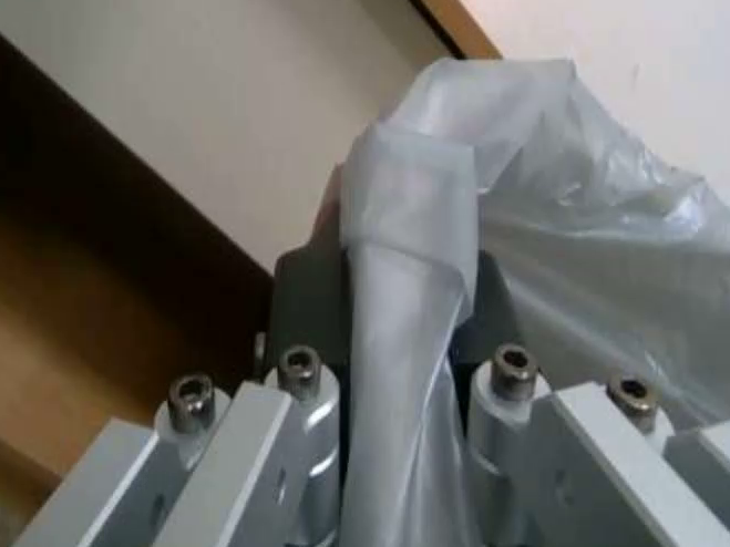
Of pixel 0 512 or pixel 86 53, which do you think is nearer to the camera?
pixel 86 53

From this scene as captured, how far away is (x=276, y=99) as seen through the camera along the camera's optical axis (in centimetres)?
26.9

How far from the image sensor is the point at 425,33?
0.262 m

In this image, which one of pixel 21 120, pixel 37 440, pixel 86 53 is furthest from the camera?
pixel 21 120

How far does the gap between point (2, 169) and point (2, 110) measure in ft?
0.231

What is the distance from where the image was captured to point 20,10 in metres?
0.241

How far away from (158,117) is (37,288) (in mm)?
281

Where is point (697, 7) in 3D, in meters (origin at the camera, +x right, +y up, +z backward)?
(0.360, 0.218, -0.598)

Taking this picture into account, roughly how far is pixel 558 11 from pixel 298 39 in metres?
0.424

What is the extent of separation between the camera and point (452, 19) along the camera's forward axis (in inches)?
9.71

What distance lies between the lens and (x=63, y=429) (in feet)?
1.374

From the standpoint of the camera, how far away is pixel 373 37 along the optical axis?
26.1cm

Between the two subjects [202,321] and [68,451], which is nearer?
[68,451]

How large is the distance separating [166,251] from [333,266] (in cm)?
54.3

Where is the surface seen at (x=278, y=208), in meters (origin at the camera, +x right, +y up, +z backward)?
(-0.048, 0.027, -0.293)

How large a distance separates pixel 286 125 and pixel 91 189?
0.407 m

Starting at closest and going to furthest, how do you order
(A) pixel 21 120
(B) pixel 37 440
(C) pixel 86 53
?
(C) pixel 86 53
(B) pixel 37 440
(A) pixel 21 120

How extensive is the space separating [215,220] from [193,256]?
14.72 inches

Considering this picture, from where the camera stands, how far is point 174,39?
253 mm

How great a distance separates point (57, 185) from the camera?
54.3 cm

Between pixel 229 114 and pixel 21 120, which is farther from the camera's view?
pixel 21 120

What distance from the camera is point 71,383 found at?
0.442 meters

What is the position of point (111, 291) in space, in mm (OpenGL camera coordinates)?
(-256, -14, -528)
